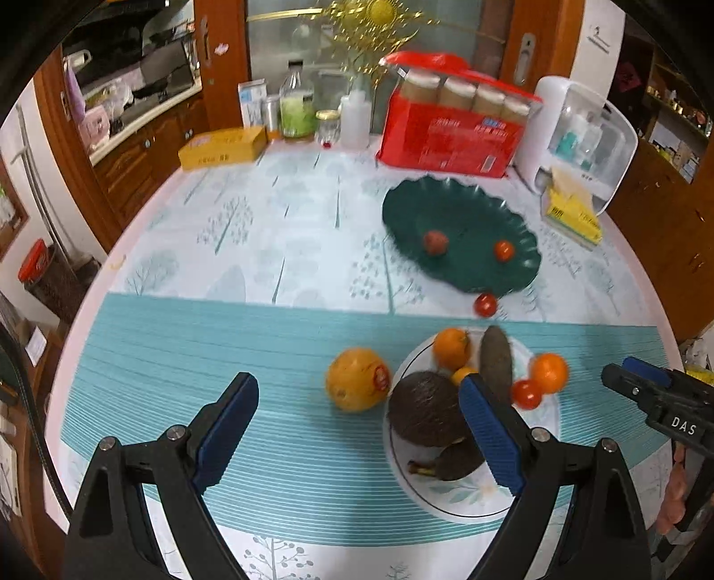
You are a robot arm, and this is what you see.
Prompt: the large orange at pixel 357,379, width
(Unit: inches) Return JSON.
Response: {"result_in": 2}

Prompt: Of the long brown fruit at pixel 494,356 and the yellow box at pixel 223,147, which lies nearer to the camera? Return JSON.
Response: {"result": "long brown fruit"}

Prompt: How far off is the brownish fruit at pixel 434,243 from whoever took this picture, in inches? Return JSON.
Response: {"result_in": 13}

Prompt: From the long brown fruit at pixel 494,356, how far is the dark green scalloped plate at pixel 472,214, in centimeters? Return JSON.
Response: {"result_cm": 28}

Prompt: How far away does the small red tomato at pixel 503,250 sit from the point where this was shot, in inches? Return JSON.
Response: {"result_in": 13}

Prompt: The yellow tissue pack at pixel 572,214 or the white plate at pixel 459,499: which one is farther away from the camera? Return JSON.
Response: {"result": "yellow tissue pack"}

